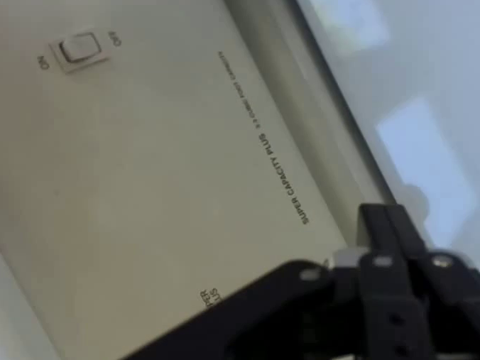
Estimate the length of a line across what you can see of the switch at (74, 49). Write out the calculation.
Physical span ≈ 1.6 cm
Edge pixels: (62, 54), (97, 42)
Span in pixels = √((97 − 62)² + (54 − 42)²) = 37 px
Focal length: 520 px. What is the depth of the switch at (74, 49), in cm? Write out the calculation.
Distance from the camera = focal length × physical span / span in pixels = 520 × 1.6 / 37 = 22.5 cm
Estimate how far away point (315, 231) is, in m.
0.277
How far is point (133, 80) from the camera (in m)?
0.240
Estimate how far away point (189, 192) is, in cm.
24.5
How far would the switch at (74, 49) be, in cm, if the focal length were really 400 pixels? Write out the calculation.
Distance from the camera = focal length × physical span / span in pixels = 400 × 1.6 / 37 = 17.3 cm
